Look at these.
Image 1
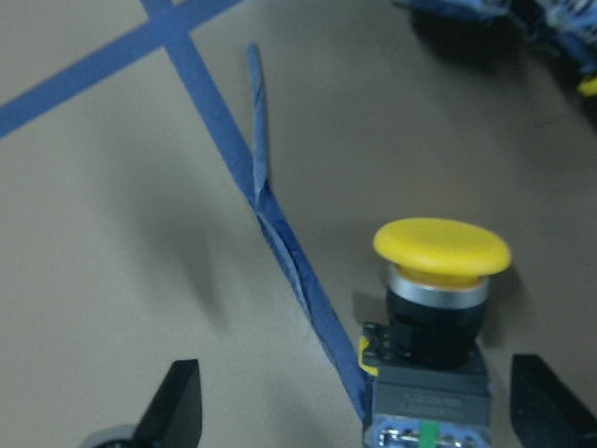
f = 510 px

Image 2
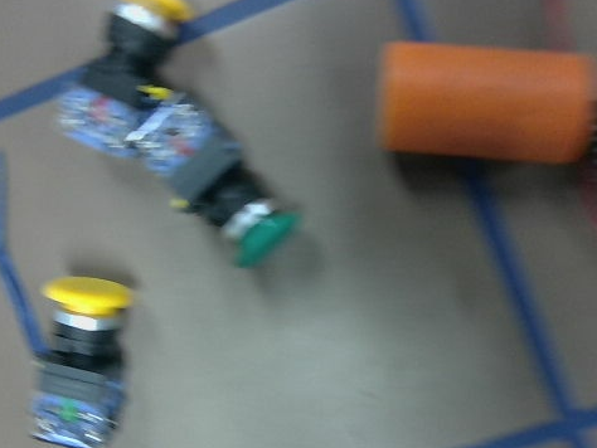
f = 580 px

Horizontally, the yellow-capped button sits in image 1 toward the right.
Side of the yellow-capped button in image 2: left.
